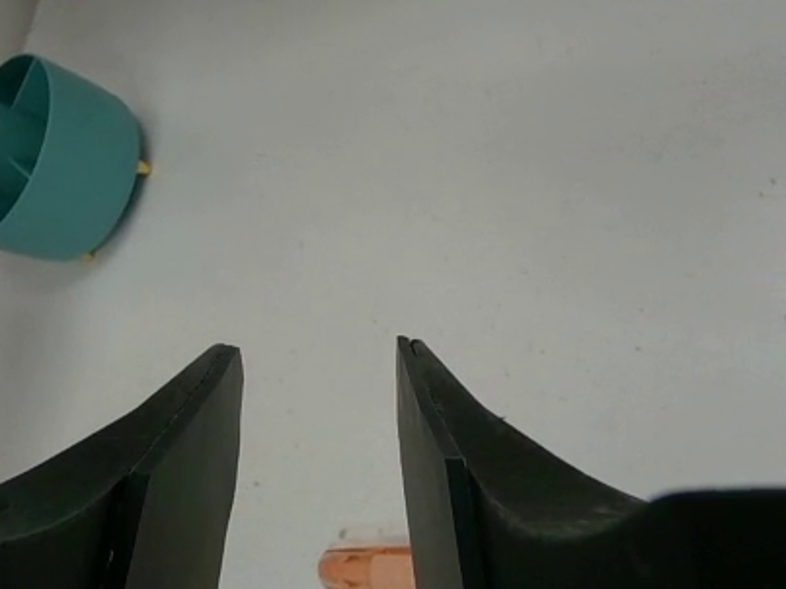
the teal cup located at <69, 186> depth estimate: 54.1cm
left or right the teal cup located at <69, 186>: Left
